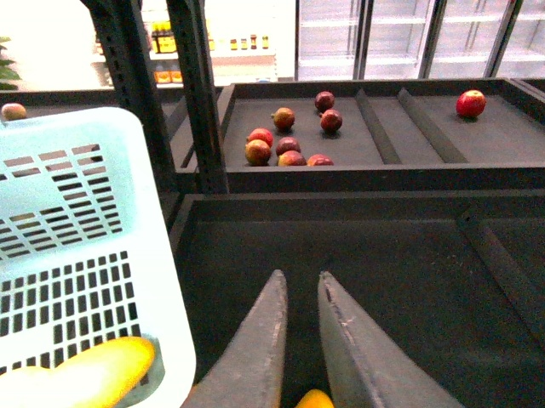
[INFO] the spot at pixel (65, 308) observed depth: 15.7in
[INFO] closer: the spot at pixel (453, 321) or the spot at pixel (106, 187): the spot at pixel (106, 187)
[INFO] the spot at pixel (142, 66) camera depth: 28.4in
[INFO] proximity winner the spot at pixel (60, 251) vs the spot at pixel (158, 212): the spot at pixel (158, 212)
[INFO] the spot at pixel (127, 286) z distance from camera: 16.7in
